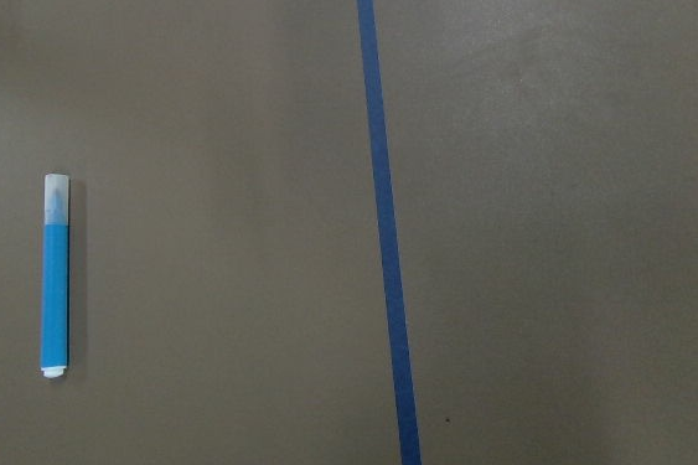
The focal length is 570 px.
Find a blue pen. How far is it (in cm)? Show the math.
Pixel: (57, 277)
Edges: (54, 378), (57, 174)
Size in the image = √((57 − 54)² + (378 − 174)²) = 204 px
Physical size ≈ 13.5 cm
Depth = focal length × physical size ÷ size in the image = 570 × 13.5 ÷ 204 = 37.7 cm
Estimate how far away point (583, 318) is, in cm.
28.8
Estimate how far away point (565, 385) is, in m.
0.284
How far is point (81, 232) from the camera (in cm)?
39.1
